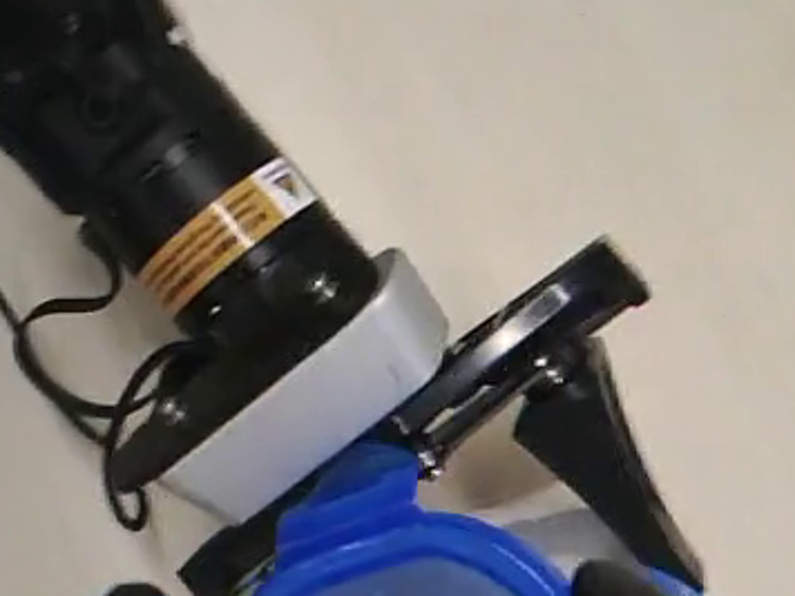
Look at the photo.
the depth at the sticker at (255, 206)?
25.9 centimetres.
